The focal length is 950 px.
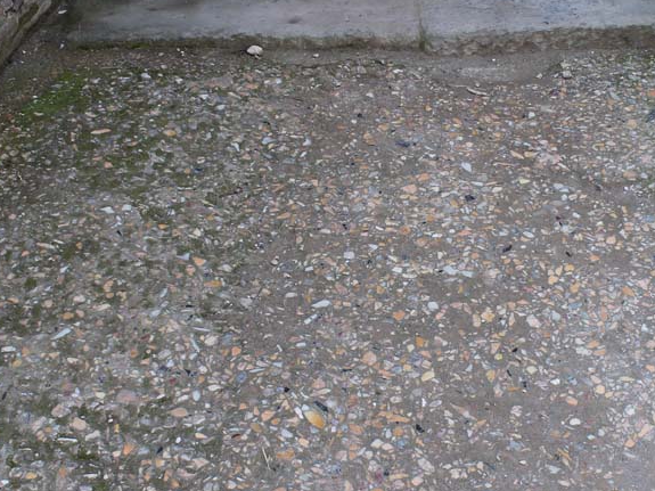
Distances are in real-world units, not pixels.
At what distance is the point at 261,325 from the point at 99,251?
637mm

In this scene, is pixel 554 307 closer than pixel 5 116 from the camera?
Yes

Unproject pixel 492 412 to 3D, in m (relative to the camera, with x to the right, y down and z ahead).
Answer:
(0.46, 0.47, 2.60)

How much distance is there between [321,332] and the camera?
289 cm

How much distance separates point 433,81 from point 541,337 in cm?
163

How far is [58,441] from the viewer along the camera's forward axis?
2569 millimetres

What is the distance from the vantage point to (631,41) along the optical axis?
4.22m

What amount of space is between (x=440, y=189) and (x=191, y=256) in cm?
92

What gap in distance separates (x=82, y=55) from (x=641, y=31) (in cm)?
250

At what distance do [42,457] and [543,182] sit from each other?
1.93 m

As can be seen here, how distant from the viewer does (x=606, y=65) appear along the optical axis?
4.12 metres

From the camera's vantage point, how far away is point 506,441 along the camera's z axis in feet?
8.27

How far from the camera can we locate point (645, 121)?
3719 millimetres

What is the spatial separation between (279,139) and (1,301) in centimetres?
124

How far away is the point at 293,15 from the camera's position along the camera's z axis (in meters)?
4.49

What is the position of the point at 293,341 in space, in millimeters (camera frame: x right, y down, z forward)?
(-100, 287, 2859)

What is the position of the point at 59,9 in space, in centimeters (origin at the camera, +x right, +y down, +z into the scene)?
(-126, -111, 466)

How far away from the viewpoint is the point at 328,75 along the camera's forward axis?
4.17m

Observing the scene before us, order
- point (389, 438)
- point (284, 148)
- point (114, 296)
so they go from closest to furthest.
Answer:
point (389, 438)
point (114, 296)
point (284, 148)

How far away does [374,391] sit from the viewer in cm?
269

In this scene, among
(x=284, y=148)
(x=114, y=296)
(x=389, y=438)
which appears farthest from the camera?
(x=284, y=148)

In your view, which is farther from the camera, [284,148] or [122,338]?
[284,148]

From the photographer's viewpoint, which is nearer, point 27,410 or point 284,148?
point 27,410
